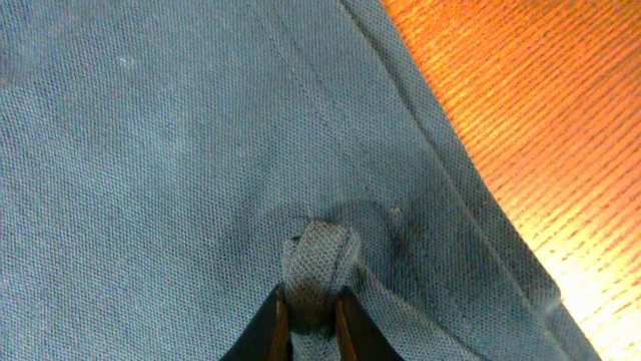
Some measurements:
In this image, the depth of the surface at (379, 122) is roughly 0.100 meters.
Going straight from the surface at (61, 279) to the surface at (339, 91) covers 0.105 meters.
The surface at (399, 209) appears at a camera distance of 0.099 meters.
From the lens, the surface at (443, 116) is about 0.101 meters away.
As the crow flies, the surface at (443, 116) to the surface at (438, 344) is 0.069 meters.
